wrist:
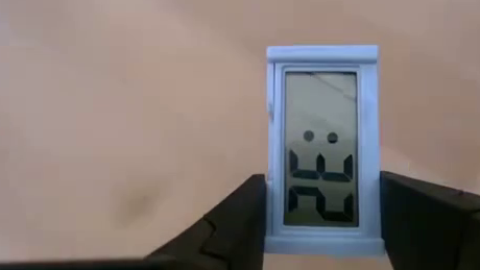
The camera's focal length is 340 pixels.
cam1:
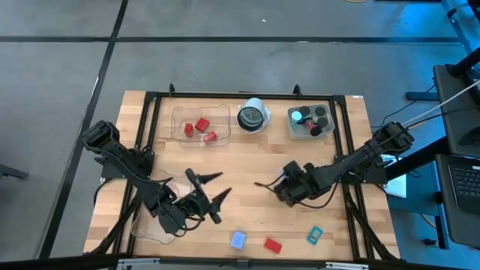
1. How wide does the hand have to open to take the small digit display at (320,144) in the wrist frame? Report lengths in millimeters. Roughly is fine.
32
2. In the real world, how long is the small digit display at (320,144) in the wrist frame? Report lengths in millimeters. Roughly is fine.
60
